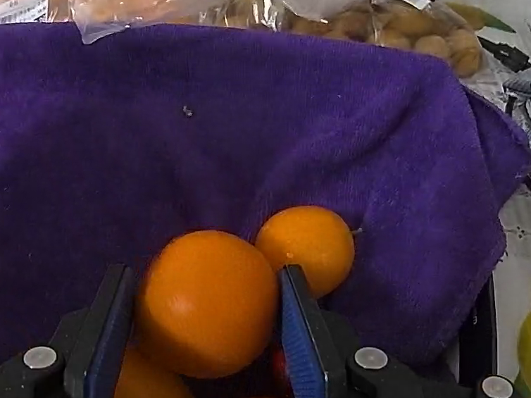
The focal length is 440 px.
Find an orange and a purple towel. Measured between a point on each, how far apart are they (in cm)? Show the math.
Orange: pixel (209, 291), depth ≈ 10.0 cm
Purple towel: pixel (60, 158), depth ≈ 19.2 cm
Gap across the image ≈ 7.5 cm
Depth gap = 19.2 - 10.0 = 9.2 cm
Straight-line distance = √(gap across the image² + depth gap²) = √(7.5² + 9.2²) = 11.9 cm
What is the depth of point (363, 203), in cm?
15.9
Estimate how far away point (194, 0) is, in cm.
20.5
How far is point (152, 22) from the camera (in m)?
0.200
